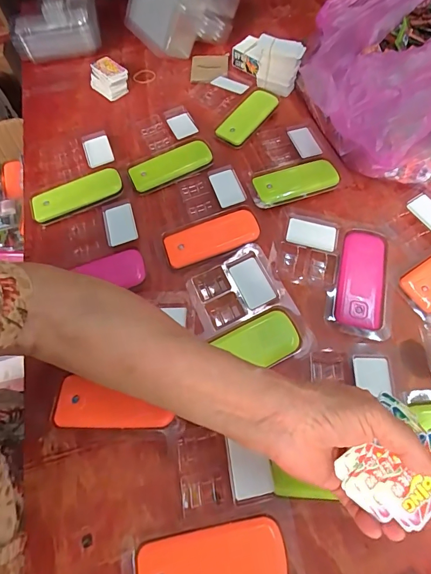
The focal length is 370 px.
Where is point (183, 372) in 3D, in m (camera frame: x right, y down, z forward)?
(-0.020, 0.055, 0.262)

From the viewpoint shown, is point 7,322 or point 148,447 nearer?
point 7,322

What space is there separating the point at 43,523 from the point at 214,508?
0.134 m

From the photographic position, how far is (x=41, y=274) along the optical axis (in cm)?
28.1

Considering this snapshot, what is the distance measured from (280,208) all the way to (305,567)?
0.320 meters

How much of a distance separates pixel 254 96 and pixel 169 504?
1.587ft

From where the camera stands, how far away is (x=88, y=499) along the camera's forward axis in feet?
1.101

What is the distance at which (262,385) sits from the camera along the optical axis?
9.93 inches

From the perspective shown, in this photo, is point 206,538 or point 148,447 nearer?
point 206,538

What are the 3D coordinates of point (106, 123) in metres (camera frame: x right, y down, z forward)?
(-0.156, -0.238, 0.522)

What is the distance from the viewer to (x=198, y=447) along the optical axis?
0.334m

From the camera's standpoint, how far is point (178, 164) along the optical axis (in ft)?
1.485

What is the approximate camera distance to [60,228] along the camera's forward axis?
1.457 feet

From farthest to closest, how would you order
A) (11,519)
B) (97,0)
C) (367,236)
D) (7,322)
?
(97,0)
(367,236)
(11,519)
(7,322)

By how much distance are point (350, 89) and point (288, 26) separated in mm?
370

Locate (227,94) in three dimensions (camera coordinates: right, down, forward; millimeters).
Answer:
(17, -286, 512)

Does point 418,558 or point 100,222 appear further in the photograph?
point 100,222

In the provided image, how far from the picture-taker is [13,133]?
2.370 ft

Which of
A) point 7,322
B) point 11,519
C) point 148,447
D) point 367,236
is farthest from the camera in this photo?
point 367,236

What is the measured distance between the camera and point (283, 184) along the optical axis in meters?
0.425

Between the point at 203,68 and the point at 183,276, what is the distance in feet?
1.251

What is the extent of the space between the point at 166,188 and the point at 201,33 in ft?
0.953

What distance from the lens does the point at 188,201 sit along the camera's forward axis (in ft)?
1.420
